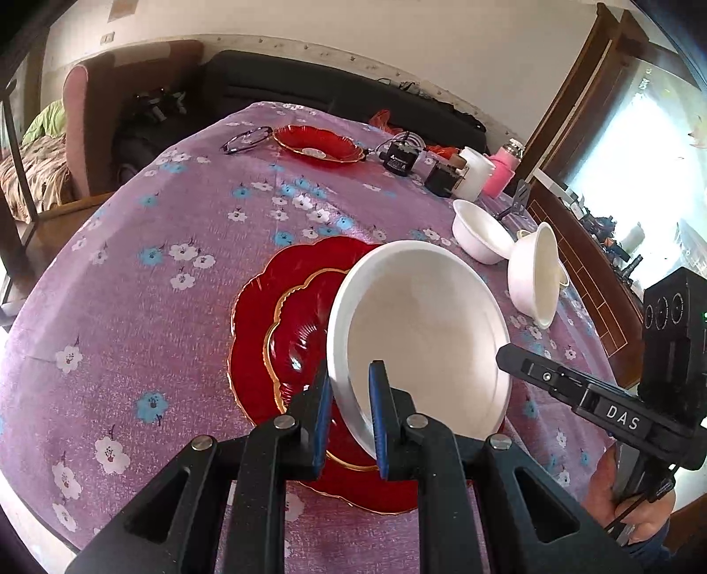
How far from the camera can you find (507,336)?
0.167 metres

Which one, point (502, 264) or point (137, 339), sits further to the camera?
point (502, 264)

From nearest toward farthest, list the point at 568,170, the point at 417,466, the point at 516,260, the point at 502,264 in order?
the point at 417,466 < the point at 516,260 < the point at 502,264 < the point at 568,170

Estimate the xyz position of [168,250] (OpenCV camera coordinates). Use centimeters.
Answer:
(-16.5, -4.2, 20.0)

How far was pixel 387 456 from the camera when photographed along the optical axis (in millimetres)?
68

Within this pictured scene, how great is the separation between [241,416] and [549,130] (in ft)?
6.753

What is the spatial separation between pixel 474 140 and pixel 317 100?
3.254 ft

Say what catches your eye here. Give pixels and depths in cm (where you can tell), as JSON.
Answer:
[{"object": "wide white shallow bowl", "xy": [420, 336], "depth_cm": 17.0}, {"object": "stacked red scalloped glass plates", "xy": [283, 327]}]

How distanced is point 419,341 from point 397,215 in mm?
261

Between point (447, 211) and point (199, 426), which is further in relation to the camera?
point (447, 211)

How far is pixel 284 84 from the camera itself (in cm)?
113.6

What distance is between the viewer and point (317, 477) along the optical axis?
0.216ft

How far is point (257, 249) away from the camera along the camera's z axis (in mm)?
246

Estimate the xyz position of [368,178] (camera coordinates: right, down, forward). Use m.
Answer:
(0.026, -0.201, 0.429)

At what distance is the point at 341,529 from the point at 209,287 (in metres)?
0.200

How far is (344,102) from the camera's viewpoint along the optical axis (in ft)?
4.002

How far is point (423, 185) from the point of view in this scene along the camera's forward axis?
514mm

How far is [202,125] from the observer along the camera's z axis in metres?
1.066
